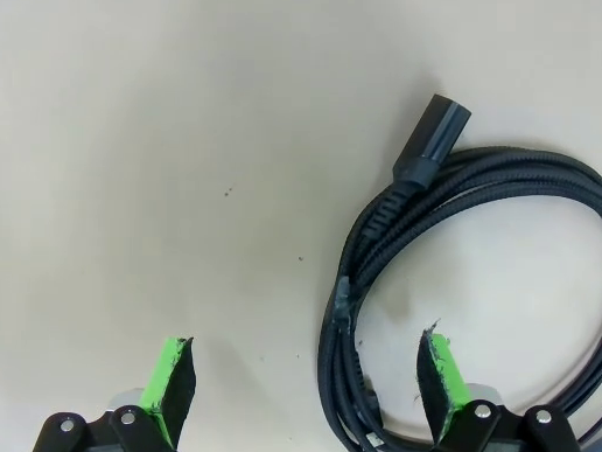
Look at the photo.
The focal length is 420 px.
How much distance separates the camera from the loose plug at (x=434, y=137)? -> approximately 13.1 cm
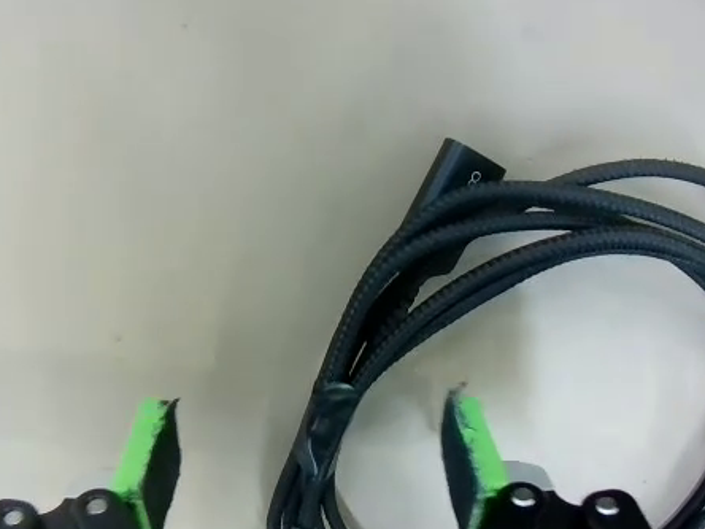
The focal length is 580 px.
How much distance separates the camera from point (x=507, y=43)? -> approximately 13.9 cm
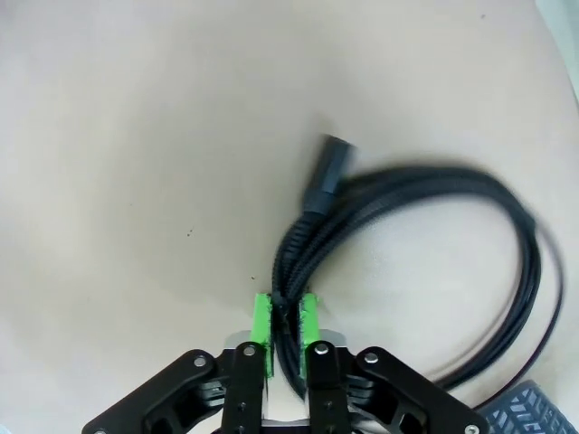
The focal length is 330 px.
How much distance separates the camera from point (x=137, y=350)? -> approximately 17.2 cm
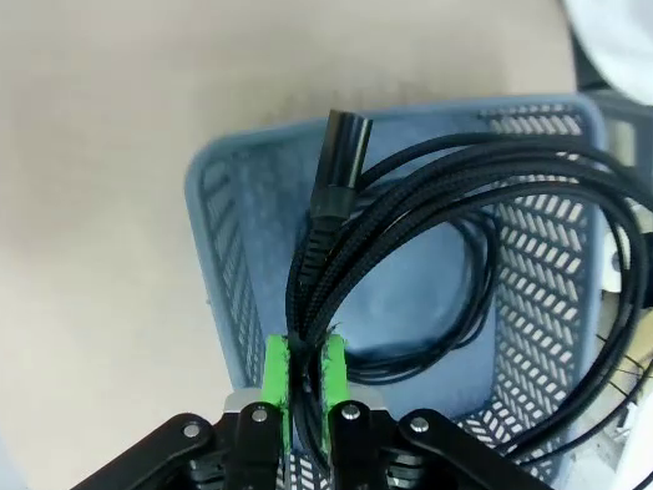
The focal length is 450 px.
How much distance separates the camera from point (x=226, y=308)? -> approximately 21.0 cm
